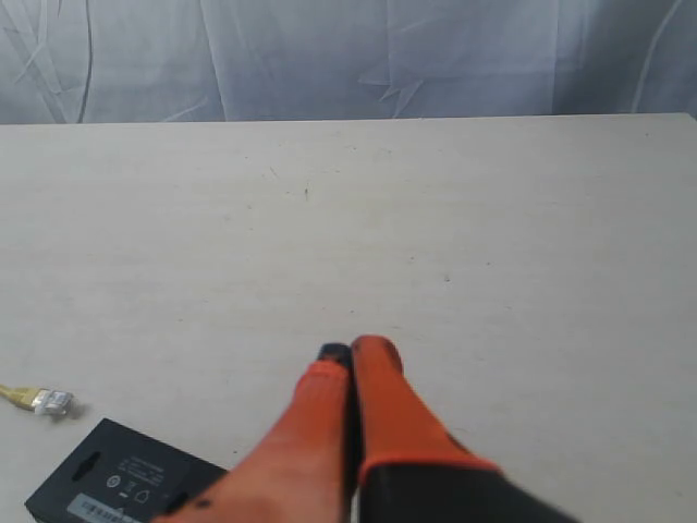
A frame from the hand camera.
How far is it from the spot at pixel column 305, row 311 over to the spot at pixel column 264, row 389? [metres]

0.069 metres

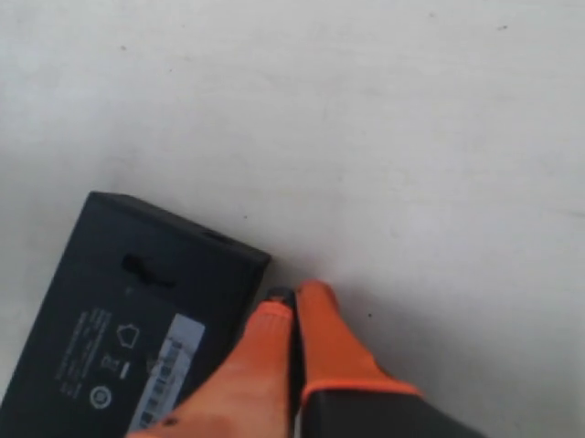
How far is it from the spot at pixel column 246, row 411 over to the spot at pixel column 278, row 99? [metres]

0.096 metres

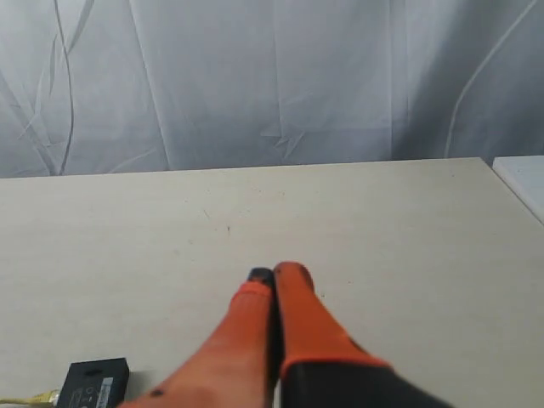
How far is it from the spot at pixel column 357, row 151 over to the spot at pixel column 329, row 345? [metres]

0.770 metres

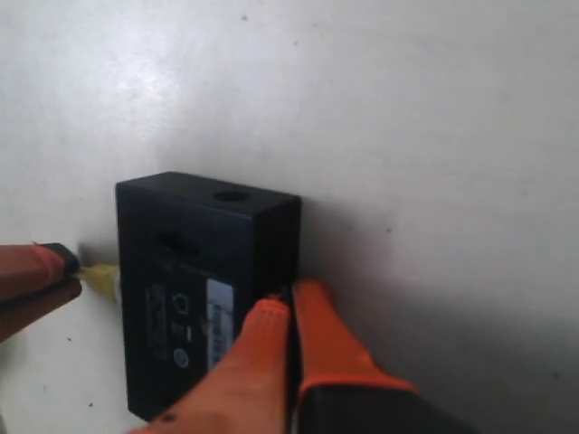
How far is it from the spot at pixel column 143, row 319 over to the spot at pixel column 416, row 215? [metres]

0.082 metres

